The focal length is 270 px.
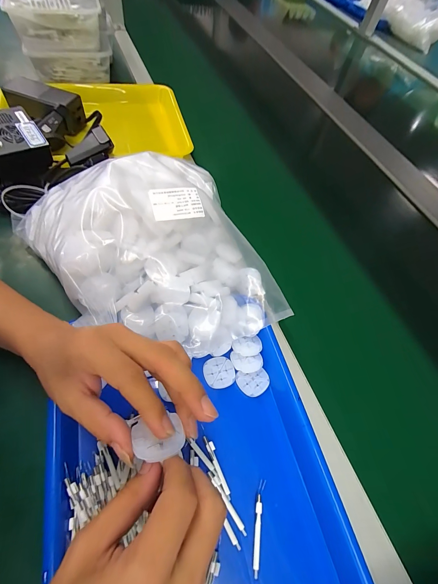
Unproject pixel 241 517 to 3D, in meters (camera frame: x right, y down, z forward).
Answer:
(0.020, 0.208, 0.235)

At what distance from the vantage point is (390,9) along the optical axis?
108.7 cm

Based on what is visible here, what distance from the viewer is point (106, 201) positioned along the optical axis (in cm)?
28.4

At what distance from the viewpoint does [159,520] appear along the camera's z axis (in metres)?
0.128

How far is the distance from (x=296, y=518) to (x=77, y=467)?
0.691 feet

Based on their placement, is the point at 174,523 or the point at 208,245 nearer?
the point at 174,523

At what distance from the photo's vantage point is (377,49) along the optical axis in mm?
1167

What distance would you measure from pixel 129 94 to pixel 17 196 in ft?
1.216

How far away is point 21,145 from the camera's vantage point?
38.5 cm

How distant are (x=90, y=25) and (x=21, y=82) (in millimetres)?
171

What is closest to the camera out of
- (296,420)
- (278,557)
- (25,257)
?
(278,557)

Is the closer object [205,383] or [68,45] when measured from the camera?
[205,383]

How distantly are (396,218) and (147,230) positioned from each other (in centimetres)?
67.8

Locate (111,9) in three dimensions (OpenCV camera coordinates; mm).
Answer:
(-278, -715, 753)

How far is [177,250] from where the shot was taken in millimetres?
330

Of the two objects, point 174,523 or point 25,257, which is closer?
point 174,523

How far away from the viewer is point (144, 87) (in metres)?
0.615

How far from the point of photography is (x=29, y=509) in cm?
22.4

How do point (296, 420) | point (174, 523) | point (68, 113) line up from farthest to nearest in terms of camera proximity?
point (68, 113) > point (296, 420) > point (174, 523)

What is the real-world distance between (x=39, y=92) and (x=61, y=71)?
5.54 inches

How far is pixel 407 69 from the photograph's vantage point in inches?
45.86

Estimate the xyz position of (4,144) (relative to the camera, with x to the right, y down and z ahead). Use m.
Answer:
(-0.293, -0.198, 0.378)
